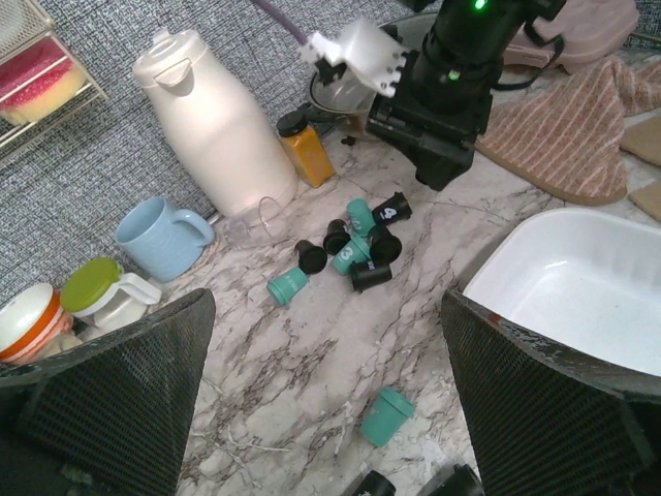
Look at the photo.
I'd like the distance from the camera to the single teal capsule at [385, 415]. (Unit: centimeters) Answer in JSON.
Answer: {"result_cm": 33.1}
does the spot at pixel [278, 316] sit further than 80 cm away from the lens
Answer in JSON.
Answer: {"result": false}
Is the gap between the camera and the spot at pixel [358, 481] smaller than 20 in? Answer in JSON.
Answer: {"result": true}
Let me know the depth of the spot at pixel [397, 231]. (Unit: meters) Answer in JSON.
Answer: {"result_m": 0.493}
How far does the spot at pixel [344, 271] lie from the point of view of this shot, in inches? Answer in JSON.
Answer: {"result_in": 18.2}
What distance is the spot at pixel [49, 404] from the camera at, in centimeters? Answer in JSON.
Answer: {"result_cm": 6.4}
